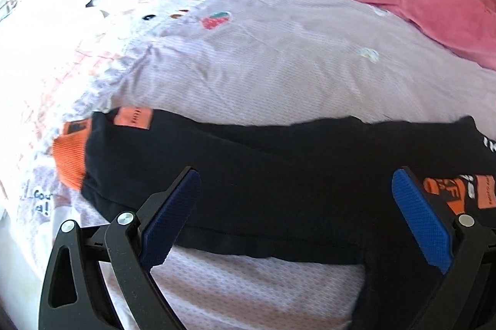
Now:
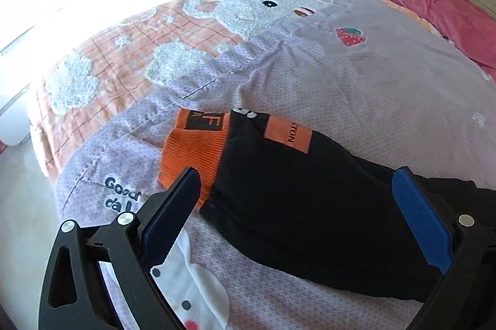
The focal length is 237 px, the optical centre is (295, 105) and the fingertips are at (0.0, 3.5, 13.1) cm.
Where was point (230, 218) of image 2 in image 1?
[96, 193]
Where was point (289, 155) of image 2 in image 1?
[134, 134]
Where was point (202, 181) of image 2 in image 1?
[78, 169]
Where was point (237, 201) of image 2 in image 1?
[96, 177]
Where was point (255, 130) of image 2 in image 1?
[107, 120]
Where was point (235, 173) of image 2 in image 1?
[94, 157]
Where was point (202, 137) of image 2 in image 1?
[74, 136]
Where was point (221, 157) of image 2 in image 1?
[84, 147]
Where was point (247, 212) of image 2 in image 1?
[102, 184]
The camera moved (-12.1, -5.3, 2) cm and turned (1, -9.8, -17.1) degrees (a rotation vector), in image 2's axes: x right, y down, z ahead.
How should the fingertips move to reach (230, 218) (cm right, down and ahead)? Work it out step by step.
Match in image 1: (96, 193)
Lens distortion: too large to triangulate
Depth ≈ 15.2 cm
Right of the camera ≈ -4.6 cm
Down from the camera ≈ 8.1 cm
From the fingertips = (right, down, depth) - fingertips = (-4.6, 8.1, 15.2) - (0.0, 3.5, 13.1) = (-4.6, 4.6, 2.1) cm
Is that point where the fingertips would close? no
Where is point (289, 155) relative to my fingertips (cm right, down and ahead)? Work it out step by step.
Match in image 1: (134, 134)
Lens distortion: too large to triangulate
Depth ≈ 19.0 cm
Right of the camera = (x - centre x) · depth / focal length = (289 - 295) · 19.0 / 237 = -0.5 cm
Down from the camera = (y - centre y) · depth / focal length = (155 - 105) · 19.0 / 237 = 4.0 cm
From the fingertips = (right, down, depth) - fingertips = (-0.5, 4.0, 19.0) - (0.0, 3.5, 13.1) = (-0.5, 0.5, 5.9) cm
Is that point where the fingertips would close? no
